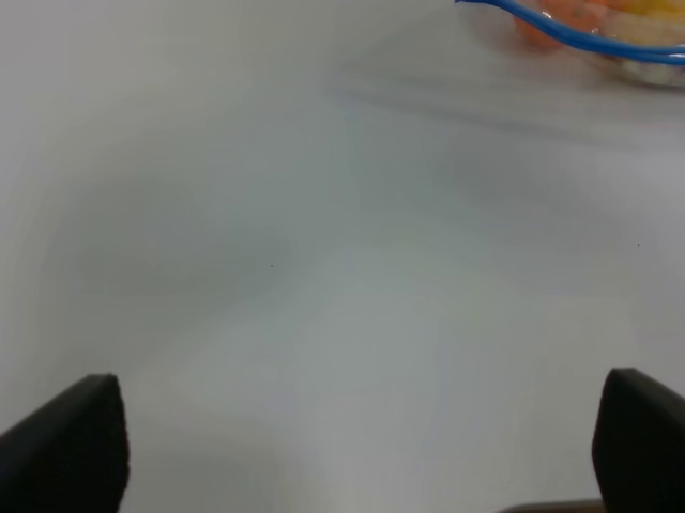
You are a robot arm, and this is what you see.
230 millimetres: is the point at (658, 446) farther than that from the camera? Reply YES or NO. NO.
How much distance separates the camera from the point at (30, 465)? The point at (30, 465) sits about 90 millimetres away.
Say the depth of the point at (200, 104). About 513 millimetres from the camera.
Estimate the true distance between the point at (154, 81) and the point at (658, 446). Close to 501 millimetres.
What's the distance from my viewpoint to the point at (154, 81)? Estimated at 526 millimetres.
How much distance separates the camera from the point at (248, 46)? Looks like 557 millimetres.
